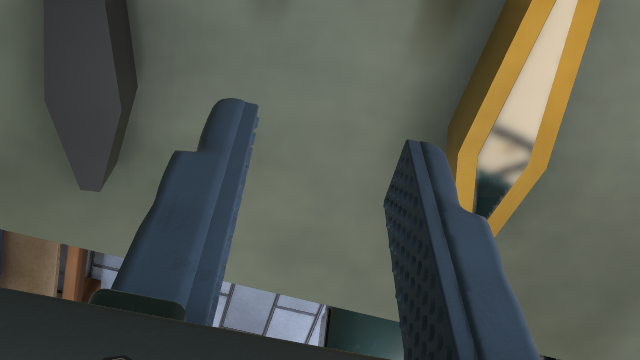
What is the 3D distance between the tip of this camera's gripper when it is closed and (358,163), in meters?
0.054

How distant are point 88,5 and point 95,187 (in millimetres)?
58

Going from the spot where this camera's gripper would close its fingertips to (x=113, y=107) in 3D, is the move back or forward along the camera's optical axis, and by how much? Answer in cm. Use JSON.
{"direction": "forward", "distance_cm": 2.3}

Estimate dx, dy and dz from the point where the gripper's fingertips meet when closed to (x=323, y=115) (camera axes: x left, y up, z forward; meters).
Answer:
(0.000, 0.015, 0.044)

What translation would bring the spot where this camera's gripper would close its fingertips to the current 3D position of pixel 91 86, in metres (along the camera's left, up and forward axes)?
(0.066, 0.020, 0.020)

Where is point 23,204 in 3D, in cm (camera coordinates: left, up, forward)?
(10.6, -0.9, 21.5)

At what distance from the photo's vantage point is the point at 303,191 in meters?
0.212

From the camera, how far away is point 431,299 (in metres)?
0.104

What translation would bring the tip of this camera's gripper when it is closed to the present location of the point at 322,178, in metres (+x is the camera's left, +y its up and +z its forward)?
(0.000, -0.006, 0.056)

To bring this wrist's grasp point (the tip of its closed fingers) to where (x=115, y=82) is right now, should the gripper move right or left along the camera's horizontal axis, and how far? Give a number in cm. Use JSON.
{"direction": "left", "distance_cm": 5.9}

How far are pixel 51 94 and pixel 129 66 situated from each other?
2.4cm

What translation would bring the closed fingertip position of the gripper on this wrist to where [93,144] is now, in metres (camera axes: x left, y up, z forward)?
(0.069, 0.004, 0.029)

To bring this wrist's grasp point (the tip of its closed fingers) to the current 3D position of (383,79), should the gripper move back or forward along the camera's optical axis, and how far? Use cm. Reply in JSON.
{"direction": "forward", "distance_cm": 3.7}

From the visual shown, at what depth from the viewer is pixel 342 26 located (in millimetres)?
181

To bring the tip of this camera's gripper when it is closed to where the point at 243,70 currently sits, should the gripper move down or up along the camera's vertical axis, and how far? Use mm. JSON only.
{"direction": "up", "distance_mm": 28}

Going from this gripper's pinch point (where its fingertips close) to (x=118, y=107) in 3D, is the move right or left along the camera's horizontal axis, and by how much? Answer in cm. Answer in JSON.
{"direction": "left", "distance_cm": 6.0}

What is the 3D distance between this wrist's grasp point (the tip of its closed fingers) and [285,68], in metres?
0.047

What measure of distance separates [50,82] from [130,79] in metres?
0.023

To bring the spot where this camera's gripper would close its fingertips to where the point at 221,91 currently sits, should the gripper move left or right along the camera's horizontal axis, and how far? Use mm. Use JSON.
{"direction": "left", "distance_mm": 32}

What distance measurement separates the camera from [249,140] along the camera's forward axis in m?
0.129
